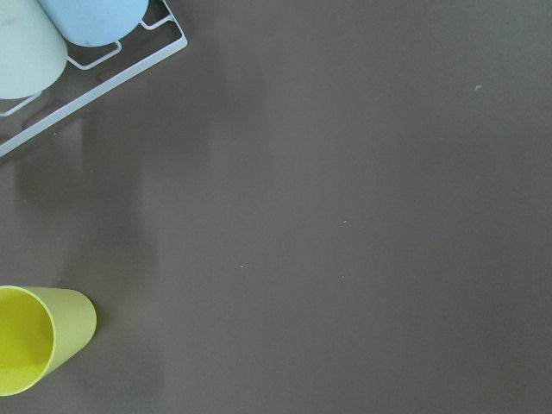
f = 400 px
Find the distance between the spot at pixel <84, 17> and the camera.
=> 276mm
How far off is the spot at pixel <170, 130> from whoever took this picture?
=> 370mm
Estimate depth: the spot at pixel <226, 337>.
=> 353mm
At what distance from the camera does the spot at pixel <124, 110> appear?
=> 374mm
